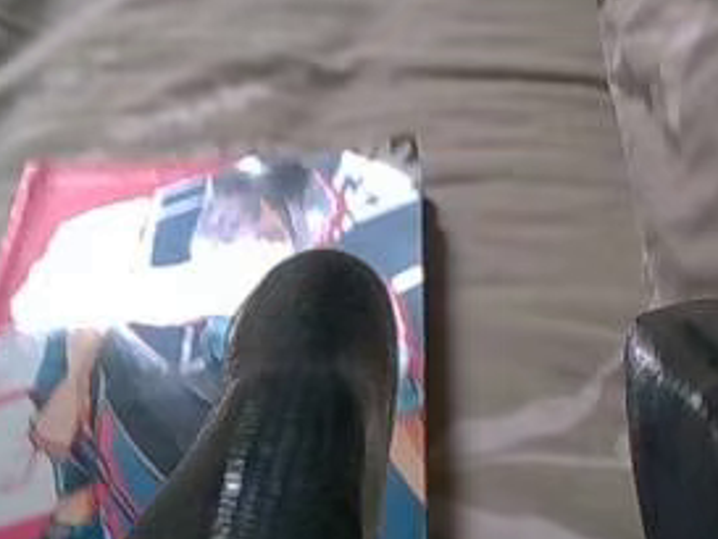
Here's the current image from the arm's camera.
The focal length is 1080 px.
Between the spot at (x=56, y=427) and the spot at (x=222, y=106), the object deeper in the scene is the spot at (x=222, y=106).
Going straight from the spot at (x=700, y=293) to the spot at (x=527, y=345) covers 6.5 centimeters.
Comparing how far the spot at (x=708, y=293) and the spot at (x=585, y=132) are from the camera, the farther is the spot at (x=585, y=132).
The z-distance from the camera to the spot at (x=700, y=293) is 28.3 centimeters.
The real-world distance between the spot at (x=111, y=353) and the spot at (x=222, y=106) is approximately 12.8 centimeters.
